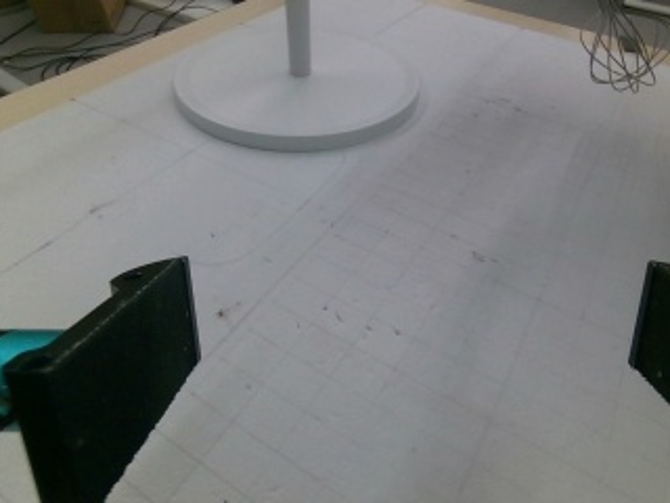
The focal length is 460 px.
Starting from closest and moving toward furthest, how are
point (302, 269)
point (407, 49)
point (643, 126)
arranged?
point (302, 269), point (643, 126), point (407, 49)

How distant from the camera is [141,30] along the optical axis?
2098 millimetres

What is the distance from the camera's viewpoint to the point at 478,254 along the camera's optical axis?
0.875ft

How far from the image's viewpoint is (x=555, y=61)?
465 mm

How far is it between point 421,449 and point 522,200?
7.44 inches

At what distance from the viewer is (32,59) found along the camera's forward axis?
6.146 feet

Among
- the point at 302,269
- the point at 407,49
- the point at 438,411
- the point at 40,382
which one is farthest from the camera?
the point at 407,49

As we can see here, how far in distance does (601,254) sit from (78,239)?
31.2 centimetres

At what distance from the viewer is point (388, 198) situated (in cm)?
30.1

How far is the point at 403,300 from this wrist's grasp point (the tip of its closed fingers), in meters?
0.133

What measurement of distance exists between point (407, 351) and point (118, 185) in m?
0.216

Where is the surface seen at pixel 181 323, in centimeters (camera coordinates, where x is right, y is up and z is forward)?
(-3.0, -1.4, 9.0)

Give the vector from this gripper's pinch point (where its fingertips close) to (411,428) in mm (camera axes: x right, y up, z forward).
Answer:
(15, -69, 81)

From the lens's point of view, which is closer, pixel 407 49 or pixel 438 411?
pixel 438 411

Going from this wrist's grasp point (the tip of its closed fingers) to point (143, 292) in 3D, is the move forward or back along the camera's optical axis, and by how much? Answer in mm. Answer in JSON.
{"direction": "back", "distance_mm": 34}

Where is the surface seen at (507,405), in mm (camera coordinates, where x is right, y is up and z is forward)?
(79, -70, 201)

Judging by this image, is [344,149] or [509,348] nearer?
[509,348]

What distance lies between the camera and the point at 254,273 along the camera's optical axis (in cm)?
25.5

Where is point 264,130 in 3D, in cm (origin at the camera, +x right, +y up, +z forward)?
(-5.0, 8.7, 33.2)

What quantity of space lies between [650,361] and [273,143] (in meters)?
0.288

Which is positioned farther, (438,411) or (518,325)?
(518,325)

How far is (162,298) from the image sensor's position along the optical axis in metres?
0.084

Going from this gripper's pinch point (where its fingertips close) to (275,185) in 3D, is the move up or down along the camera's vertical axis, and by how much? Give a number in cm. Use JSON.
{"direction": "up", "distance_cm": 5.2}

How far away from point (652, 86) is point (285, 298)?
0.441 m

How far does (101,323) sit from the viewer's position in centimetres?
6.9

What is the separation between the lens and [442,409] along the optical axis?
20.0 centimetres

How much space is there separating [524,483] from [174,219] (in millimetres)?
233
